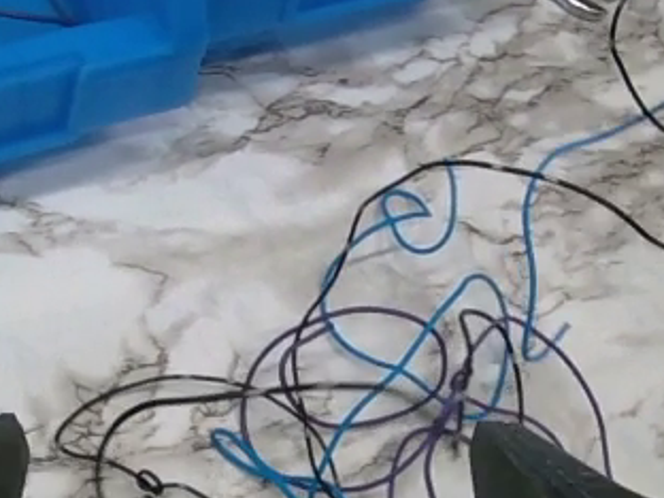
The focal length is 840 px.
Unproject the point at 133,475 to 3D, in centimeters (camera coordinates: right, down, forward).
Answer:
(-5.9, 6.7, 23.8)

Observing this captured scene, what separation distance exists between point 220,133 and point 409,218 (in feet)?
0.252

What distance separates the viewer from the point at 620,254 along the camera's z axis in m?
0.344

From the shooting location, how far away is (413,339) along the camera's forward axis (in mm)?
293

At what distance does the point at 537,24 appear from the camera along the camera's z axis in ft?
1.295

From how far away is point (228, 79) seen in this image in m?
0.322

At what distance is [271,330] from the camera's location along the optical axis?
0.906 feet

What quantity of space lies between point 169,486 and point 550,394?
0.463 feet

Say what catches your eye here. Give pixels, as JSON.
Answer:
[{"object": "cables", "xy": [394, 426]}]

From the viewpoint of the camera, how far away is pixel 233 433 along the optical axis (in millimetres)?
255

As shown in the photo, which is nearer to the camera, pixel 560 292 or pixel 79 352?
pixel 79 352

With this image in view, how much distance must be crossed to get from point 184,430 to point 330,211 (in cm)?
10.0

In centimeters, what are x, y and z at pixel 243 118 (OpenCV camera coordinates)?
(-3.3, -4.8, 31.5)

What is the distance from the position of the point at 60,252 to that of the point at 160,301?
0.036 m

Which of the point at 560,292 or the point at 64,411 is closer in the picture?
the point at 64,411

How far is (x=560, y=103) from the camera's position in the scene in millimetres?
375

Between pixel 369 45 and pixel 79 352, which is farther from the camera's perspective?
pixel 369 45

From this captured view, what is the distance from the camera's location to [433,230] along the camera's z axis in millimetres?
319
